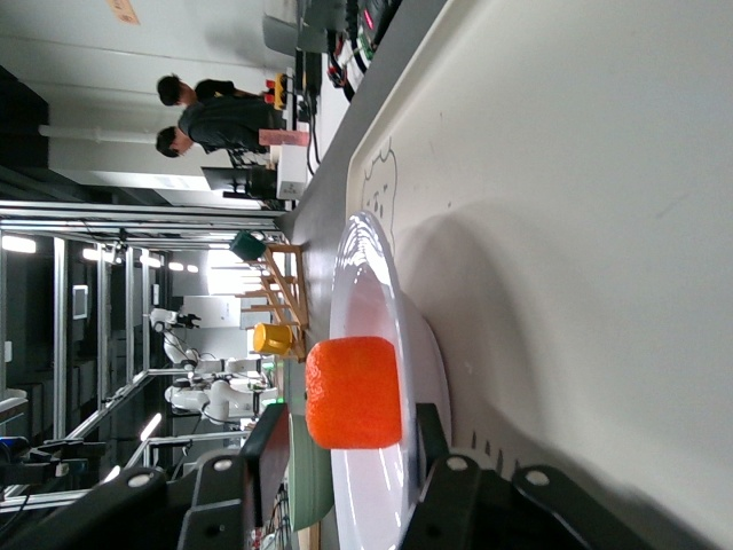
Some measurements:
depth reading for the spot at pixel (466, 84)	0.195 metres
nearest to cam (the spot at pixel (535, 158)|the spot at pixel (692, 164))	the spot at pixel (692, 164)
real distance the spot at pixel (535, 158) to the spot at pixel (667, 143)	0.050 metres
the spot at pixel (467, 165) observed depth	0.194 metres
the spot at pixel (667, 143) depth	0.097 metres
